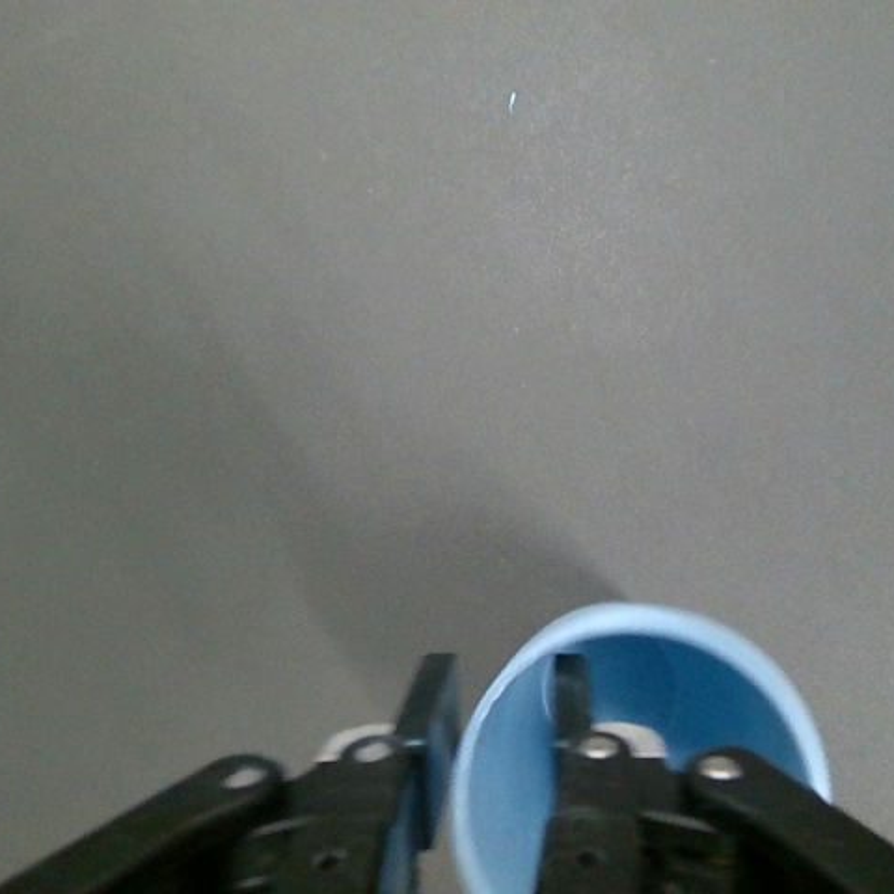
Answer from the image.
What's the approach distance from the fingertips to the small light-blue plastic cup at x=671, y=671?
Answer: Roughly 2.2 inches
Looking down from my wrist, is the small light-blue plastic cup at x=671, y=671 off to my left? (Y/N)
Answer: N
